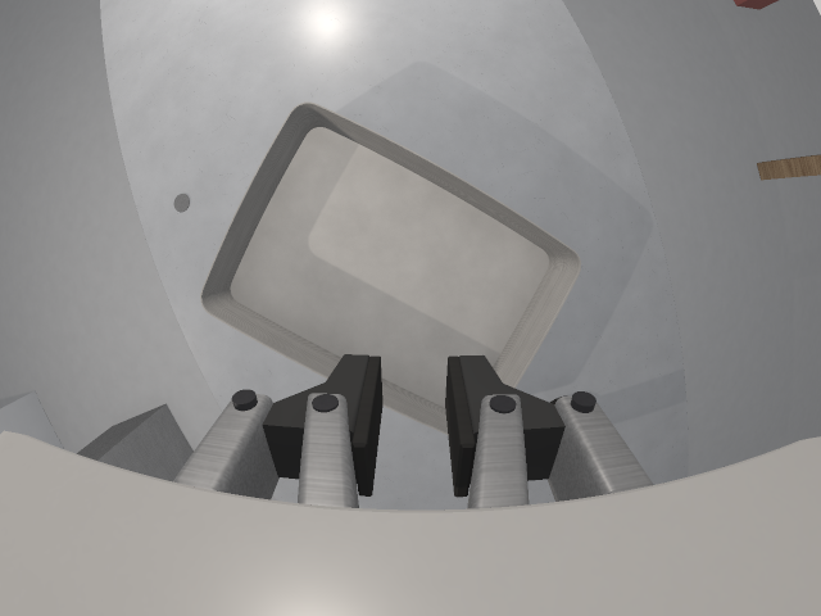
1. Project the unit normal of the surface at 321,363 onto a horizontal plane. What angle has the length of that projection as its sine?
90 degrees
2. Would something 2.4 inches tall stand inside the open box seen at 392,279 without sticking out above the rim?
yes
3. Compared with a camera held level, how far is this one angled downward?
80 degrees
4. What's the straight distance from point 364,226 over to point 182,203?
10.2 inches
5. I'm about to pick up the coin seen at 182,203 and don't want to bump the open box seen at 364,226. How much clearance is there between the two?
4.2 inches
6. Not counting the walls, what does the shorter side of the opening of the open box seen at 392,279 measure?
10.0 inches
